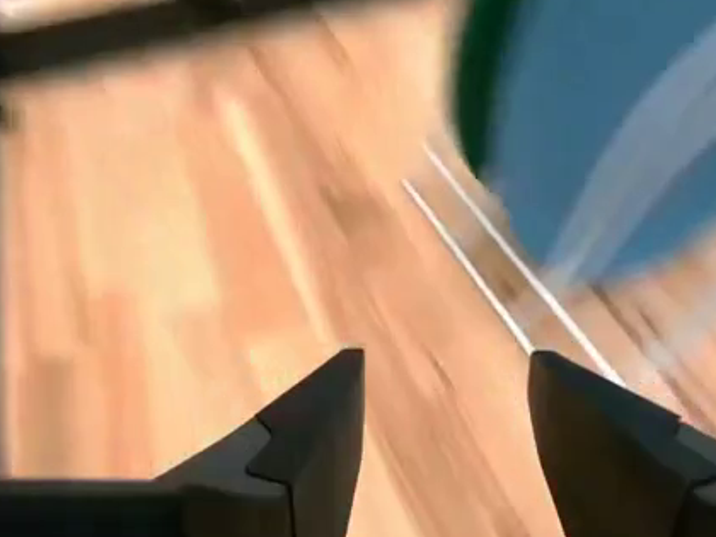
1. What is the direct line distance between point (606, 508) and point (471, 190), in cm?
35.7 cm.
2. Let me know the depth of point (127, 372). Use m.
0.337 m.
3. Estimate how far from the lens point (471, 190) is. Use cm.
41.2 cm.
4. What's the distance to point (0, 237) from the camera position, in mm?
405 mm.
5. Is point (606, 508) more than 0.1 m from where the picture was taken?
No.
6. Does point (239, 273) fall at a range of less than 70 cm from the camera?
Yes.
